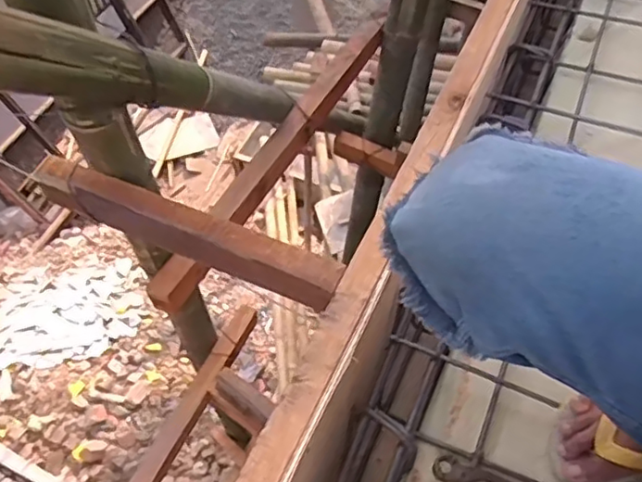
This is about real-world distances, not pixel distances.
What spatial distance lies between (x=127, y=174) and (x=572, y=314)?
1.836 ft

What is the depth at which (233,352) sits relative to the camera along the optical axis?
1.252 meters

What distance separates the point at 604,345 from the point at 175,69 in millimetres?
523

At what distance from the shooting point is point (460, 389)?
719 millimetres

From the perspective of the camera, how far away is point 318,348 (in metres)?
0.585

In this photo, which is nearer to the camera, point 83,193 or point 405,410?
point 83,193

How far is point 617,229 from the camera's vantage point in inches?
14.56

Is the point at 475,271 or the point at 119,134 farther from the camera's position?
the point at 119,134

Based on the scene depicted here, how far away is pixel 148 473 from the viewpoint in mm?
1125

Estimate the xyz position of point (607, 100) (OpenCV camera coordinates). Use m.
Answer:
(0.471, -0.231, 1.008)

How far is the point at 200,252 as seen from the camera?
70.1 cm

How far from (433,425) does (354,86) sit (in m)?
2.040

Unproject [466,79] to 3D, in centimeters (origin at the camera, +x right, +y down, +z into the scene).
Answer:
(19.5, -21.7, 82.3)

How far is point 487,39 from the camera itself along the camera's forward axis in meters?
0.896

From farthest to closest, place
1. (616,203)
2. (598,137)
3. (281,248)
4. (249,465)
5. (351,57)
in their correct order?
(351,57), (598,137), (281,248), (249,465), (616,203)

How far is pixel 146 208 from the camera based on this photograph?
2.303ft

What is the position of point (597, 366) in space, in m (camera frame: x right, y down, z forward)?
(0.172, 0.078, 0.382)

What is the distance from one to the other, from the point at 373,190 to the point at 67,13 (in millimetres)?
1231

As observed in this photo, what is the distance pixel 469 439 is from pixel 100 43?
1.806 ft

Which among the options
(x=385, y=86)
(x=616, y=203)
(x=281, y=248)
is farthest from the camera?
(x=385, y=86)

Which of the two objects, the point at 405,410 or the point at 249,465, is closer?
the point at 249,465

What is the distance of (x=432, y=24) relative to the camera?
6.616 ft

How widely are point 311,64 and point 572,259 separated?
2.448 metres
